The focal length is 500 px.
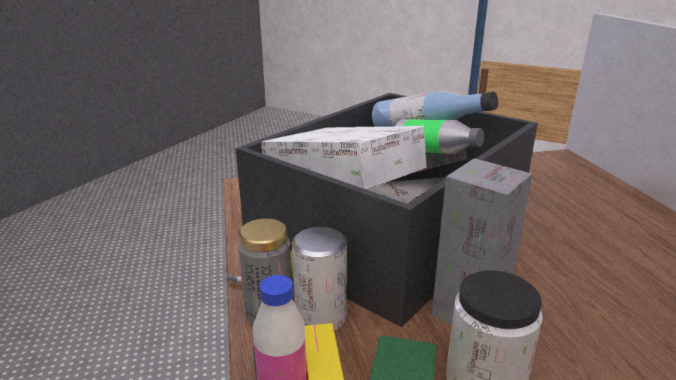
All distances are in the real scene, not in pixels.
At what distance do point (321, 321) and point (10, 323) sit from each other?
5.870 feet

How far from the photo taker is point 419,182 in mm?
937

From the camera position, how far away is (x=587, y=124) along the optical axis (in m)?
1.131

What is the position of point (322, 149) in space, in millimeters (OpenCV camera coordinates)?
(-21, -54, 676)

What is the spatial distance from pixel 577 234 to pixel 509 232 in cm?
34.1

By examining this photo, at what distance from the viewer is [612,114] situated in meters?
1.054

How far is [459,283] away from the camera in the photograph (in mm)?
615

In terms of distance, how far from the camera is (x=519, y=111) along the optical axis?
2.070 metres

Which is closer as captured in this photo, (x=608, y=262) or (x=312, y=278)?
(x=312, y=278)

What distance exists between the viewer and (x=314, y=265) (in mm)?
581

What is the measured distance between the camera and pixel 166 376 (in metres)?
1.660

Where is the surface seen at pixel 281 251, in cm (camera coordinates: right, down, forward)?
(-6.8, 7.3, 60.0)

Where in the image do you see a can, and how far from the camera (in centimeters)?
(320,276), 58.7 centimeters

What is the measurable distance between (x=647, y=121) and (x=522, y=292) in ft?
2.157

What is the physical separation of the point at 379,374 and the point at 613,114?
825 mm

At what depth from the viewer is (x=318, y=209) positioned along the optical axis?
668mm

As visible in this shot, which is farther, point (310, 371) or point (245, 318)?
point (245, 318)

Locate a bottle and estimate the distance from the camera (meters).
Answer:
[431,107], 0.864 meters

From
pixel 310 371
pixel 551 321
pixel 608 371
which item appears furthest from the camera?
pixel 551 321
